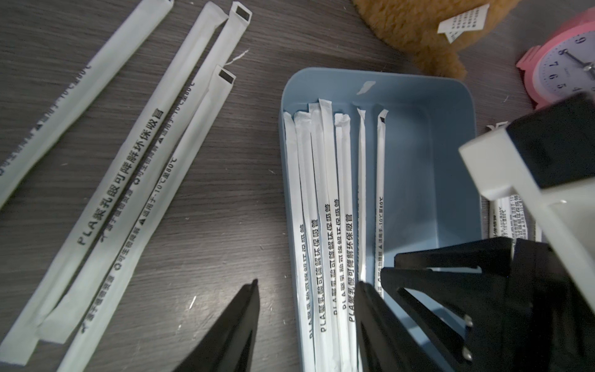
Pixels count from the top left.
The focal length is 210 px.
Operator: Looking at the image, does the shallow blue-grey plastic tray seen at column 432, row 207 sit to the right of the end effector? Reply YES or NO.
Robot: YES.
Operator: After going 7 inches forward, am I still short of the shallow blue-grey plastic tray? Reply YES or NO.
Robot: NO.
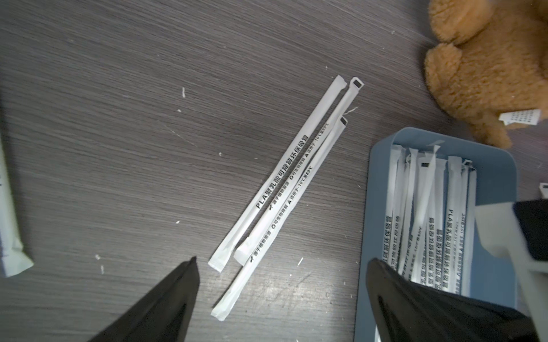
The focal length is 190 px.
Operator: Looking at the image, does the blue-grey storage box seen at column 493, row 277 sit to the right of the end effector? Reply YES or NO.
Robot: YES.
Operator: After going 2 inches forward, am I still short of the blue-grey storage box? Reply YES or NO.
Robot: YES.
